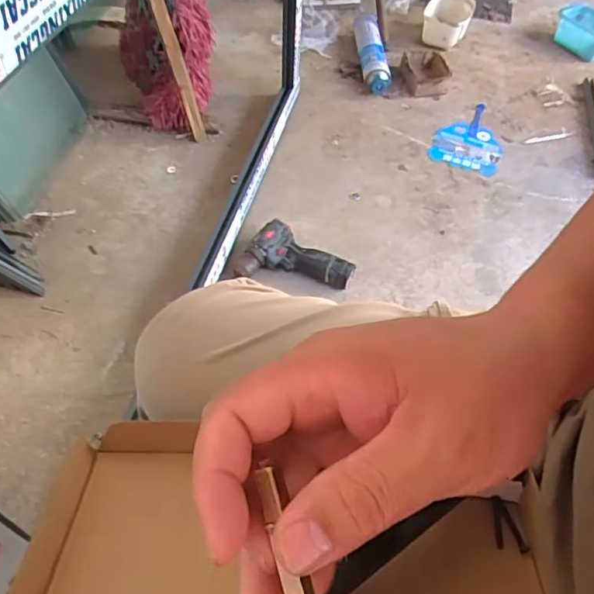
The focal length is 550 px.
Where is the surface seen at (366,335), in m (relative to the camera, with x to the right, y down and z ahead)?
(0.027, 0.015, 0.217)

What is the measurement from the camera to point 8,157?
4.661ft

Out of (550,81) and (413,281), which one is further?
(550,81)

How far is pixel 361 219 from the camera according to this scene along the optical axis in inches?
46.95

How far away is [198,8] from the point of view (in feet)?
4.115

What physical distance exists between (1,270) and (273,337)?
2.725 feet

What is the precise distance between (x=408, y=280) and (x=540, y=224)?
359 mm

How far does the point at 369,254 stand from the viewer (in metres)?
1.127

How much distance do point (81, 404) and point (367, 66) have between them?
3.770 ft

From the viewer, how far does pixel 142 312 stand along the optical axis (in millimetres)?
1035

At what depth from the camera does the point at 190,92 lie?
127.6 cm

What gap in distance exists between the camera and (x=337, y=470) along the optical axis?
197 millimetres

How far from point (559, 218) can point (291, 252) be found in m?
0.625

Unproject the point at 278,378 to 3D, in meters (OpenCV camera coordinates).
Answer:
(-0.007, 0.030, 0.209)

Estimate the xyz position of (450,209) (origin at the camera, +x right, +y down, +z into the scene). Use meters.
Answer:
(0.341, -0.195, 1.223)

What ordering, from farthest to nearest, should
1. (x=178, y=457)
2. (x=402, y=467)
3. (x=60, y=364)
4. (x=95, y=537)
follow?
(x=60, y=364) > (x=178, y=457) > (x=95, y=537) > (x=402, y=467)

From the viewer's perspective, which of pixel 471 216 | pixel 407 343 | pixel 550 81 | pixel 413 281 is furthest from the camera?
pixel 550 81

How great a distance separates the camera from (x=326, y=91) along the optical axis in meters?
1.503

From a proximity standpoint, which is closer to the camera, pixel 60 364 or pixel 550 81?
pixel 60 364

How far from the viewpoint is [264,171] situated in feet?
3.955

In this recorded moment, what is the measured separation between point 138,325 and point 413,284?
0.533 m

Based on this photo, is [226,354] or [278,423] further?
[226,354]
